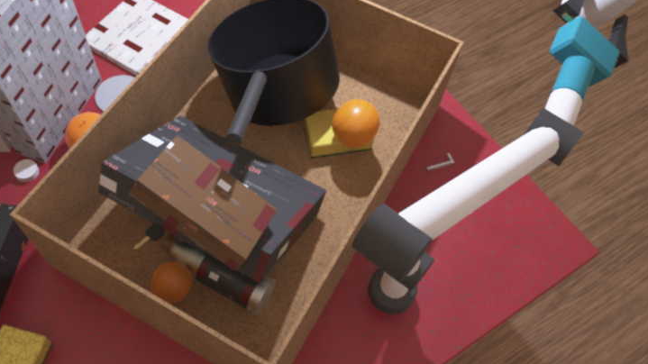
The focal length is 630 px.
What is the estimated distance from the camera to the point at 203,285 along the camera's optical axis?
959 mm

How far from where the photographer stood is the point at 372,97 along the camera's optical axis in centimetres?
116.3

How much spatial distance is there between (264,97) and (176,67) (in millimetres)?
167

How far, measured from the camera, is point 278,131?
1.111 meters

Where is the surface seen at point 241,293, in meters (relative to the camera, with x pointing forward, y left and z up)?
(0.905, 0.118, -0.160)

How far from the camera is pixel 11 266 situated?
932 millimetres

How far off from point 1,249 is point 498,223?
77.1 cm

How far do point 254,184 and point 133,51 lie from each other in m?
0.405

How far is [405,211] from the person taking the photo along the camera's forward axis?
64.9cm

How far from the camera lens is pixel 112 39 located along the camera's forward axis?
1174 mm

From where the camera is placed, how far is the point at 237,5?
1.132 metres

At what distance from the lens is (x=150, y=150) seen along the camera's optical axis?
95.0cm

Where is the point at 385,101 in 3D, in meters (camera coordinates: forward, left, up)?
(1.161, -0.112, 0.148)

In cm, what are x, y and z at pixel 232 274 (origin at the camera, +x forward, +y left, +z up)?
(91.1, 13.2, -13.4)

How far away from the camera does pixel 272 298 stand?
95.7 cm
